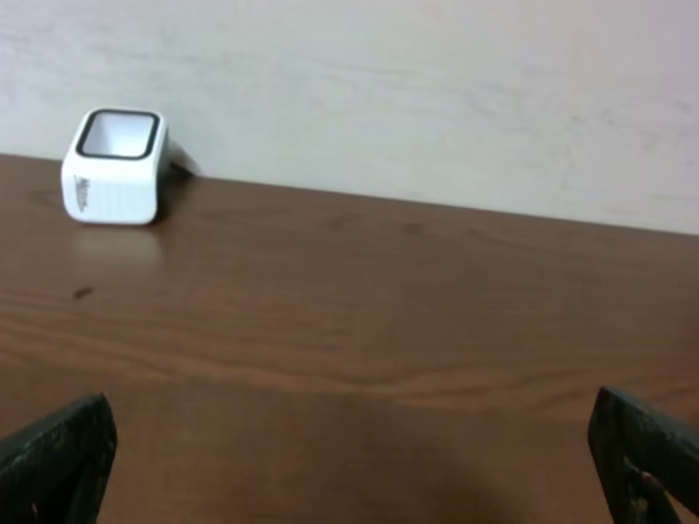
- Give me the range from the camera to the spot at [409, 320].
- About 15.8 inches
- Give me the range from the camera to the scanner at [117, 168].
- About 17.7 inches
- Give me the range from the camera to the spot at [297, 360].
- About 13.5 inches
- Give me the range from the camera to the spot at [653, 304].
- About 18.7 inches
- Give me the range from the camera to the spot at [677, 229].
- About 25.0 inches
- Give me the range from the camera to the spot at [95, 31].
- About 20.6 inches
